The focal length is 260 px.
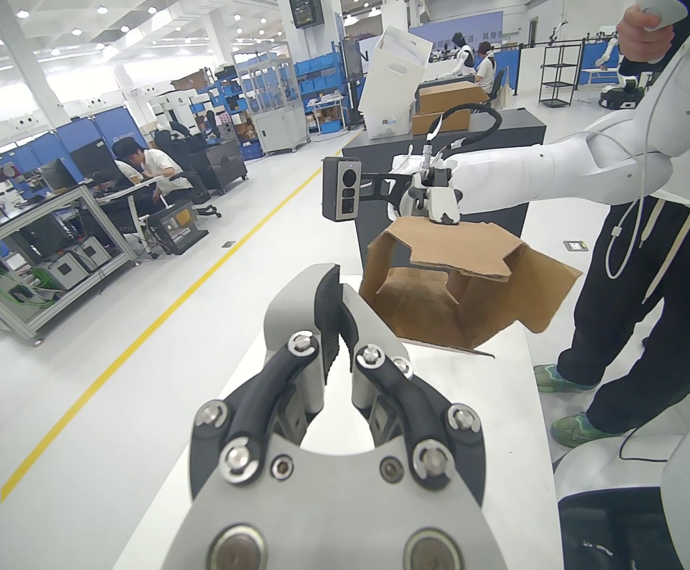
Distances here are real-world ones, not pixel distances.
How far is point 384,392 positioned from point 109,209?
3.520 m

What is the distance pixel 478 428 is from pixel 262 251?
8.022ft

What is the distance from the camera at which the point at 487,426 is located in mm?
395

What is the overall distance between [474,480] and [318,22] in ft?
23.548

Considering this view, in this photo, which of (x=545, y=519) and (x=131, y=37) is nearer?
(x=545, y=519)

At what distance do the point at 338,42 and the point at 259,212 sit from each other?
460.5 centimetres

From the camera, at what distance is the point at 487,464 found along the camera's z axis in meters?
0.357

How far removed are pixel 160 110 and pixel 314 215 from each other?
2850mm

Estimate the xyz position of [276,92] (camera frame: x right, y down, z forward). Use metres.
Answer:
(-1.176, -3.832, 4.878)

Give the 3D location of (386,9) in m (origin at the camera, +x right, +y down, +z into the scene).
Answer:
(1.046, -5.799, 4.944)

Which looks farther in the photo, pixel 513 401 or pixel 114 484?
pixel 114 484

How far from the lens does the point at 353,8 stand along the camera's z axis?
17.694 ft

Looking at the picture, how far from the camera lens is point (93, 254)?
2.363 m

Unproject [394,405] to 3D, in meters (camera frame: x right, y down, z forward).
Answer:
(0.017, 0.034, 0.075)

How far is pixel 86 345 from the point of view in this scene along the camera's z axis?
1.855 metres

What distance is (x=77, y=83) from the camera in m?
4.585

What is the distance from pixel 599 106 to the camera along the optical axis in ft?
13.541

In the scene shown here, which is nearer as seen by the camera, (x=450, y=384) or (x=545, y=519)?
(x=545, y=519)

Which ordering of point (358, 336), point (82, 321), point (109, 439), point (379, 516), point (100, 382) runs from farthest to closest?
1. point (82, 321)
2. point (100, 382)
3. point (109, 439)
4. point (358, 336)
5. point (379, 516)

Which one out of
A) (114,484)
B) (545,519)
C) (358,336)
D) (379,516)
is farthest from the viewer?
(114,484)

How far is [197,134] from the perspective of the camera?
3.738m

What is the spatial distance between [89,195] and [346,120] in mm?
5419

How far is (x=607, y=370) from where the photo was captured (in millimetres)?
1024
